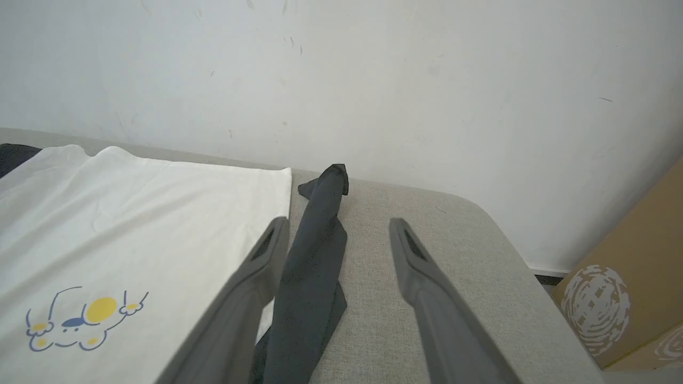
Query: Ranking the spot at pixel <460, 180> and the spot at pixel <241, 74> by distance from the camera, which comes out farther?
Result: spot at pixel <460, 180>
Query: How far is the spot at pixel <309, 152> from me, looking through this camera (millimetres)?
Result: 628
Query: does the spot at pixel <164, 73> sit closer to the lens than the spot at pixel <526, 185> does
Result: yes
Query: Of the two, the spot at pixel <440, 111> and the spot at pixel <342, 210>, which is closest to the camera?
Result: spot at pixel <342, 210>
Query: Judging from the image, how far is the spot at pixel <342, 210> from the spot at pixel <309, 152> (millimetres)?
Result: 264
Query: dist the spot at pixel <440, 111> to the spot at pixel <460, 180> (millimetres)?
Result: 191
